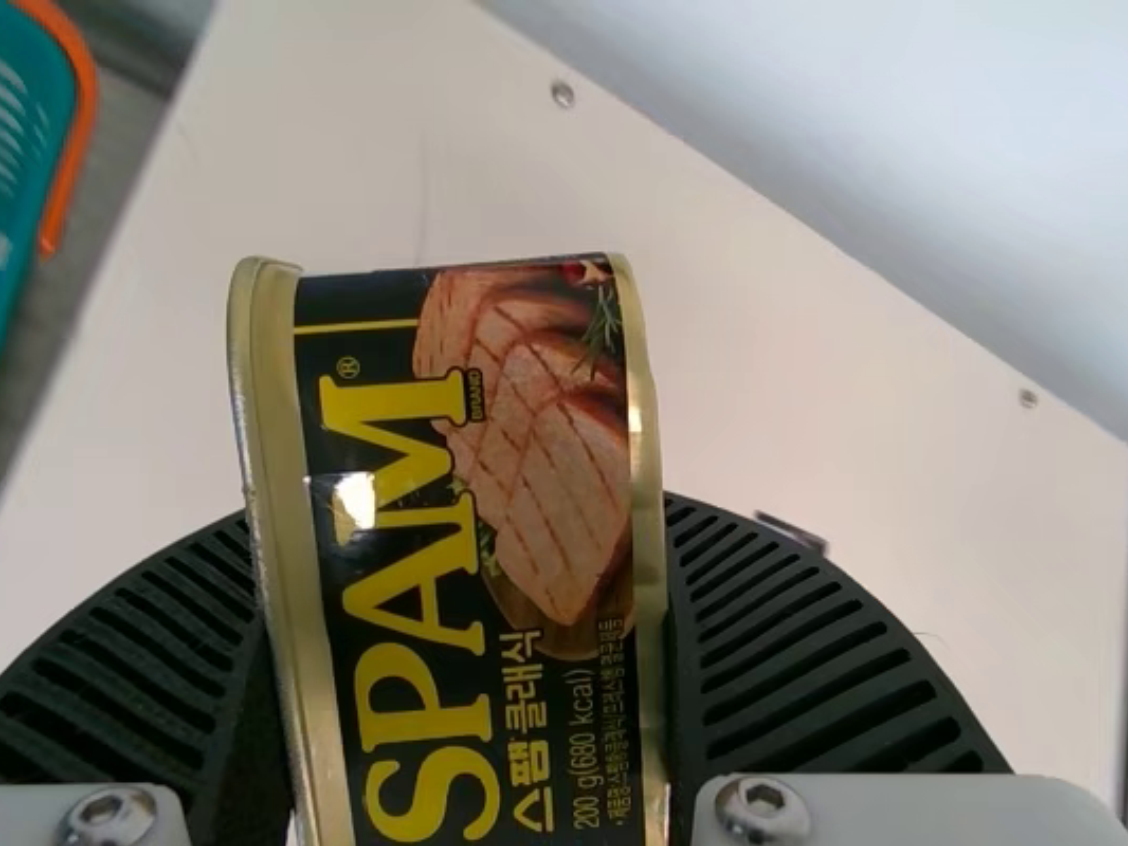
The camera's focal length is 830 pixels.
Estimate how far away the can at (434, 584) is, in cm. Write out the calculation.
Actual size: about 4.7 cm
Endpoints: (264, 608), (664, 554)
Size in pixels = sqrt((664 - 264)^2 + (608 - 554)^2) = 404 px
Depth = focal length * actual size / size in pixels = 830 * 4.7 / 404 = 9.7 cm
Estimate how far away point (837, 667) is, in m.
0.09
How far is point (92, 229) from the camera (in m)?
0.38
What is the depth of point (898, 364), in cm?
57.4
